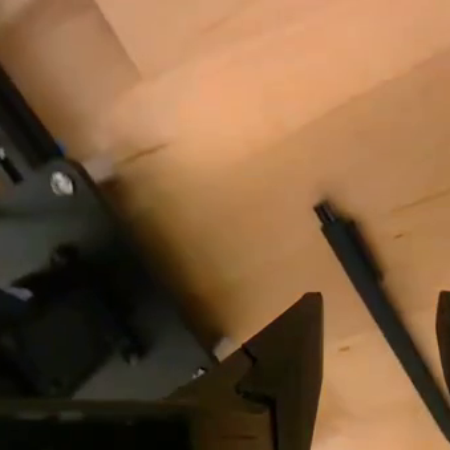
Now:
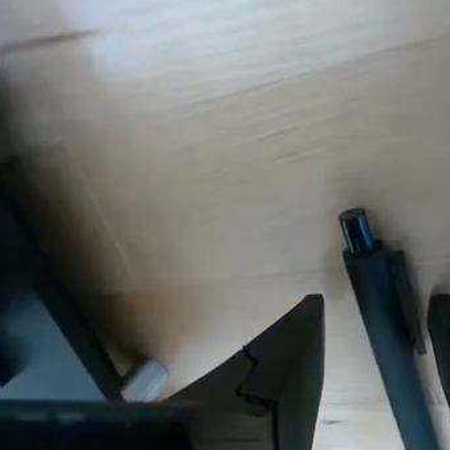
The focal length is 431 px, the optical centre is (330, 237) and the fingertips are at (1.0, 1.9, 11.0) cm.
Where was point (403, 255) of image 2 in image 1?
[354, 222]
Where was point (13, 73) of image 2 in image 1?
[126, 175]
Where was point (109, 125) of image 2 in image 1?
[179, 189]
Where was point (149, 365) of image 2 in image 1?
[222, 340]
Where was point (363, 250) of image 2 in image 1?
[330, 223]
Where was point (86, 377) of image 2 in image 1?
[198, 348]
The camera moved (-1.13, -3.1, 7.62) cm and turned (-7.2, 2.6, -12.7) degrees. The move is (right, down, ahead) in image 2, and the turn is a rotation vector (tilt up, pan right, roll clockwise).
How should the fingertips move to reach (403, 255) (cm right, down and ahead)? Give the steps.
Same point in image 1: (354, 222)
Lens distortion: small
Corrected for the turn = (354, 222) rotated by (7.2, -2.6, 12.7) degrees = (343, 171)
Parallax in y = 171 − 255 = -84 px
Pixels from centre = 171 − 237 = -66 px
Depth = (focal length × move down − pixels from centre × move ahead) ÷ parallax = (431 × (-3.1) − (-66) × 7.62) ÷ (-84) = (-1336.1 − (-502.92)) ÷ (-84) = -833.18 ÷ (-84) = 9.9 cm
Right of the camera = (x − centre x) × depth ÷ focal length = (403 − 330) × 9.9 ÷ 431 = 1.7 cm
Down from the camera = (y − centre y) × depth ÷ focal length = (255 − 237) × 9.9 ÷ 431 = 0.4 cm
From the fingertips = (right, down, depth) − fingertips = (1.7, 0.4, 9.9) − (1.0, 1.9, 11.0) = (0.7, -1.5, -1.1) cm
Between the fingers? maybe
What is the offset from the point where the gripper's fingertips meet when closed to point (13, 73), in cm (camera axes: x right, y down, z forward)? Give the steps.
Same point in image 1: (126, 175)
Lens distortion: small
Corrected for the turn = (126, 175) rotated by (7.2, -2.6, 12.7) degrees = (120, 68)
Parallax in x = 120 − 13 = 107 px
Pixels from centre = 120 − 330 = -210 px
Depth = (focal length × move right − pixels from centre × move ahead) ÷ parallax = (431 × (-1.13) − (-210) × 7.62) ÷ 107 = (-487.03 − (-1600.2)) ÷ 107 = 1113.17 ÷ 107 = 10.4 cm
Right of the camera = (x − centre x) × depth ÷ focal length = (13 − 330) × 10.4 ÷ 431 = -7.6 cm
Down from the camera = (y − centre y) × depth ÷ focal length = (73 − 237) × 10.4 ÷ 431 = -4.0 cm
From the fingertips = (right, down, depth) − fingertips = (-7.6, -4.0, 10.4) − (1.0, 1.9, 11.0) = (-8.6, -5.9, -0.6) cm
Between the fingers? no
